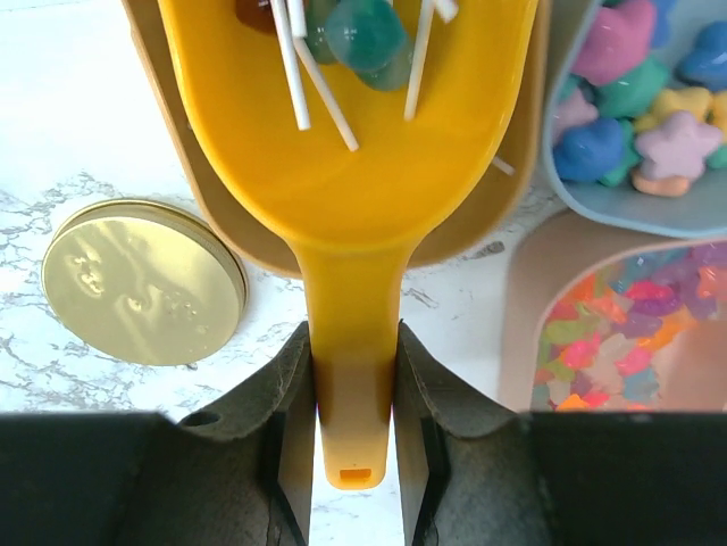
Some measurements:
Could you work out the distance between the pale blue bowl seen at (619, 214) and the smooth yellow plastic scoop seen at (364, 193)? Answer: 9.8 centimetres.
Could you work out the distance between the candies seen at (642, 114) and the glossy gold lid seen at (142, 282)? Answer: 20.3 centimetres.
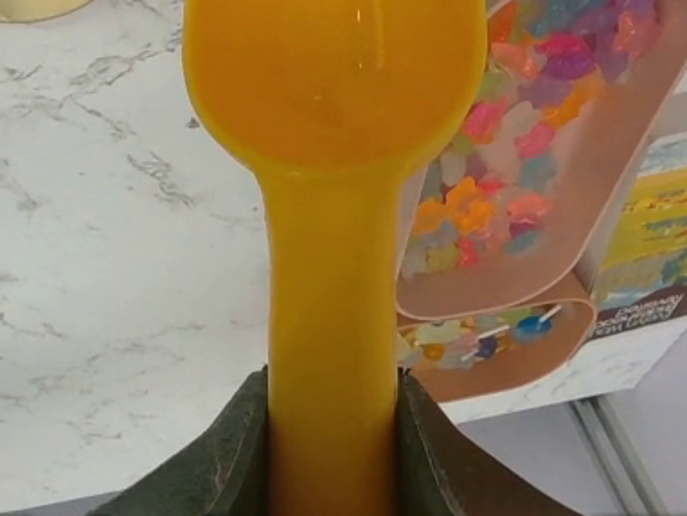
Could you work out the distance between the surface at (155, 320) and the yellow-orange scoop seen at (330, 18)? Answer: 28.7 centimetres.
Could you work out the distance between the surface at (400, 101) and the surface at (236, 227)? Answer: 23.0 centimetres.
